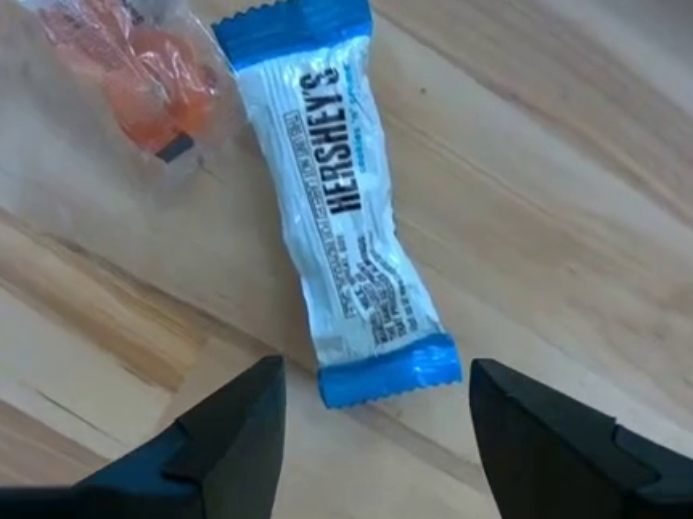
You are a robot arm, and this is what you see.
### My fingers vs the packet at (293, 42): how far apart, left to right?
18 mm left

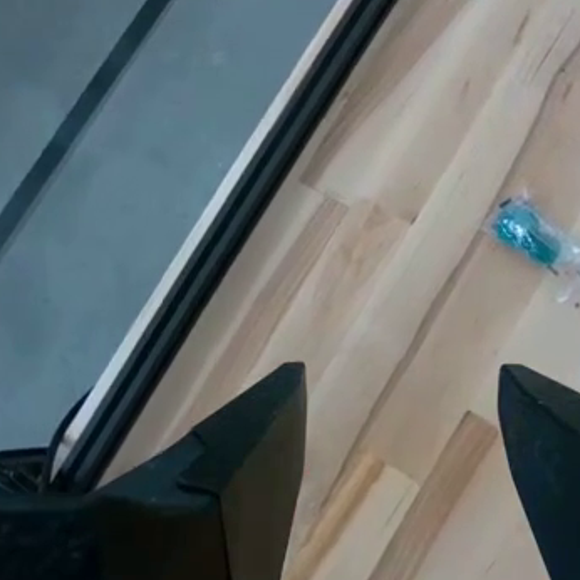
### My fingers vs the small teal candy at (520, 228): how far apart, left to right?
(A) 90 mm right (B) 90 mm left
A

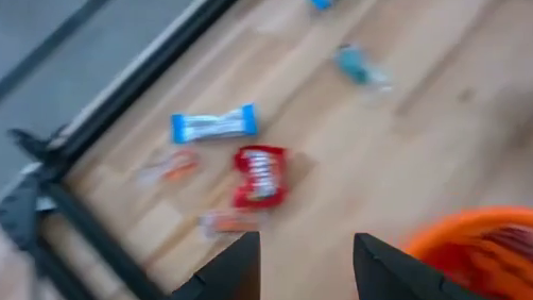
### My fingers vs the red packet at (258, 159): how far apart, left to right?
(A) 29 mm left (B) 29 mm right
A

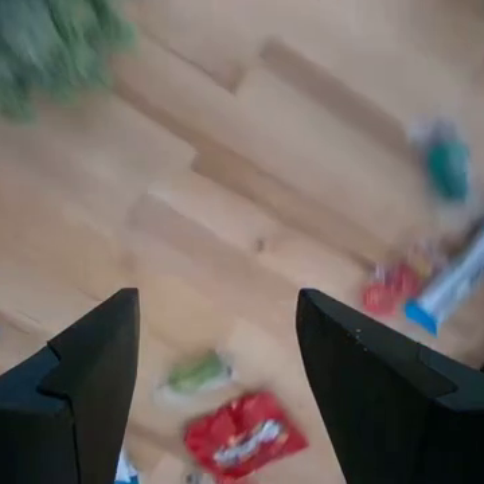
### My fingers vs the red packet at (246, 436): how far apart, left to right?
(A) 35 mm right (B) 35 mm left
A

